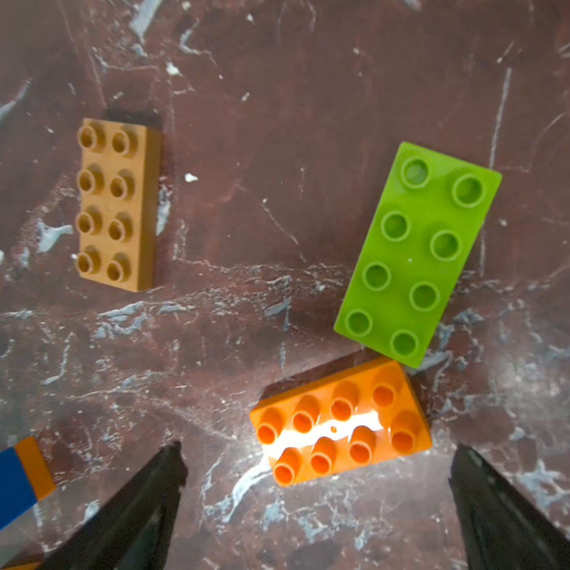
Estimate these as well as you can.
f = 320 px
Laterally, the lime-green brick near <419, 253> lies away from the gripper tips by 33 mm to the right.
Laterally, the tan brick near <117, 204> lies away from the gripper tips by 83 mm to the left.
